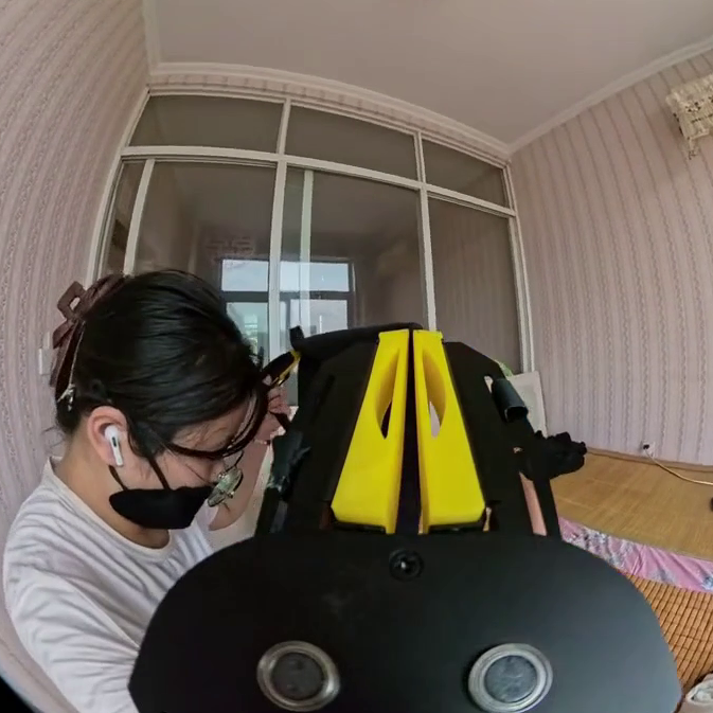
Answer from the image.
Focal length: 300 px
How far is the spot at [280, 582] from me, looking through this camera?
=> ~0.05 m.
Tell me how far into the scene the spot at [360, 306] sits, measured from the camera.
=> ~2.07 m.
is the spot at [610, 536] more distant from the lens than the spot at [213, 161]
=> Nope.
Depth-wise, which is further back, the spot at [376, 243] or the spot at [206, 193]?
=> The spot at [376, 243].
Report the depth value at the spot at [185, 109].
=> ~1.46 m.
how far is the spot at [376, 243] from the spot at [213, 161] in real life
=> ~1.30 m.
